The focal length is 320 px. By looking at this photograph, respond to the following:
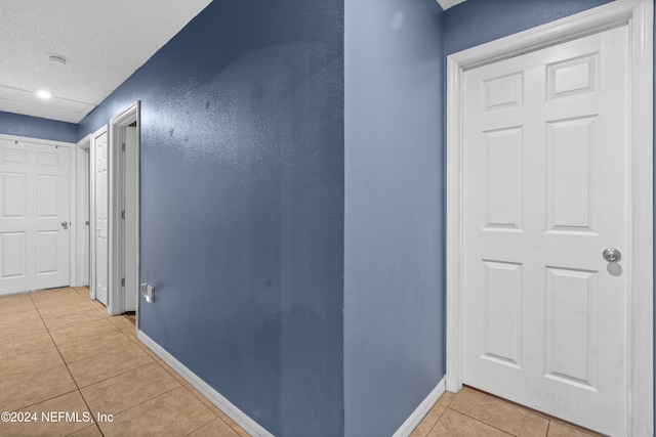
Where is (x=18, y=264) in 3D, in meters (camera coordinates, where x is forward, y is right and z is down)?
(4.29, -4.17, 0.62)

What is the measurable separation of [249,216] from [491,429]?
167cm

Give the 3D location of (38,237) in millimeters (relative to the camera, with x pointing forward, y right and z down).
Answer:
(4441, -4047, 272)

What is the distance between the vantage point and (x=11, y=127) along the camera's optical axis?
13.7 feet

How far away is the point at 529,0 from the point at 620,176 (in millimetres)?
1037

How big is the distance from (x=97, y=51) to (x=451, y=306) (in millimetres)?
3307

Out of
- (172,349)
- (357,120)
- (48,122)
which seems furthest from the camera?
(48,122)

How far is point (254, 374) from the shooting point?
164 centimetres

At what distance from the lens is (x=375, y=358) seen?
1430 millimetres

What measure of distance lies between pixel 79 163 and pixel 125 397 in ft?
13.6

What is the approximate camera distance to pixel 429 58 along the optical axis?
185 centimetres

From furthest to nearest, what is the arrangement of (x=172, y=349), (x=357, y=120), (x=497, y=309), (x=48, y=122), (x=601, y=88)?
(x=48, y=122) → (x=172, y=349) → (x=497, y=309) → (x=601, y=88) → (x=357, y=120)

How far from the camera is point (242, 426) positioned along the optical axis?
66.4 inches

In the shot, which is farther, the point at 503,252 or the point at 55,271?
the point at 55,271

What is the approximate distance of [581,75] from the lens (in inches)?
64.6

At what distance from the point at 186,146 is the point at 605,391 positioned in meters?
2.78

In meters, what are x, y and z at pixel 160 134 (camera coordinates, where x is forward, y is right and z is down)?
(2.47, -1.30, -0.65)

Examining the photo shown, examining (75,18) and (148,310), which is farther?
(148,310)

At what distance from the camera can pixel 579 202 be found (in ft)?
5.42

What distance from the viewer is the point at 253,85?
64.4 inches

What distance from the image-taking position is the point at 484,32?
1843 millimetres

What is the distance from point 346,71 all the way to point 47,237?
5.29m

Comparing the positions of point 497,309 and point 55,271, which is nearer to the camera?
point 497,309
